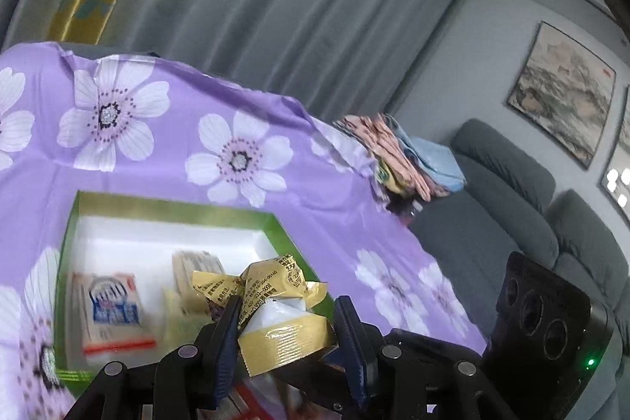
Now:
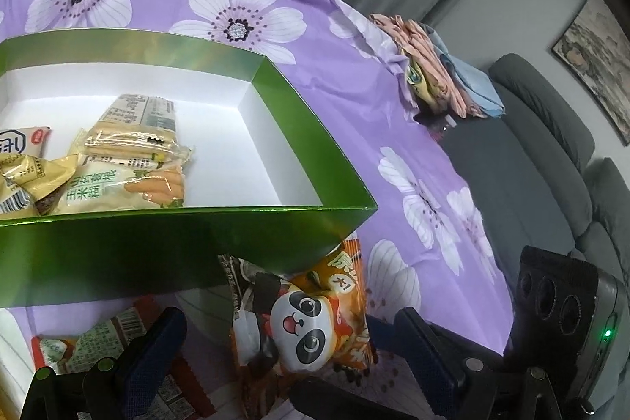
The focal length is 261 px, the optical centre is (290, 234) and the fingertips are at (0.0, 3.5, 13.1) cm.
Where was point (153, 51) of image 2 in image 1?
[196, 217]
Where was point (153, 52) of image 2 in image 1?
[196, 217]
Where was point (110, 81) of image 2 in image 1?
[164, 235]
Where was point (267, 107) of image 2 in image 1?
[273, 248]
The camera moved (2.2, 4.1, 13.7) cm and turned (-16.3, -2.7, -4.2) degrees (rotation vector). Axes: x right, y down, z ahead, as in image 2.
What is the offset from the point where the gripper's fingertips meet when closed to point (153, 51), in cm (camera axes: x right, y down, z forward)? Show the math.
Match in image 1: (196, 217)
Lens distortion: too large to triangulate
Depth ≈ 16.1 cm
Right of the camera ≈ -11.9 cm
Down from the camera ≈ -15.9 cm
Offset = (right, down, depth) - fingertips = (-11.9, -15.9, 16.1) - (0.0, 3.5, 13.1) = (-11.9, -19.4, 3.0) cm
Between the fingers? no
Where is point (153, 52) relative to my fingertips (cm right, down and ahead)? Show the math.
Match in image 1: (196, 217)
Lens distortion: too large to triangulate
Depth ≈ 16.2 cm
Right of the camera ≈ -11.9 cm
Down from the camera ≈ -15.9 cm
Offset = (right, down, depth) - fingertips = (-11.9, -15.9, 16.2) - (0.0, 3.5, 13.1) = (-11.9, -19.4, 3.1) cm
Between the fingers? no
